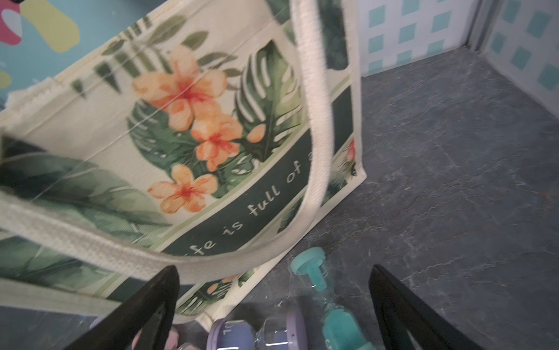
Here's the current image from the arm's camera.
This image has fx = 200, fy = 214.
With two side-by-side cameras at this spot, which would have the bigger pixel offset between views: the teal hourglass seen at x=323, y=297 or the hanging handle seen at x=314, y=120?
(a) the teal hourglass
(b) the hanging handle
(b) the hanging handle
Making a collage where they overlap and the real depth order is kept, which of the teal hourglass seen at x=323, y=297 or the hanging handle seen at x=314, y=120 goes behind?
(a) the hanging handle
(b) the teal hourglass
(b) the teal hourglass
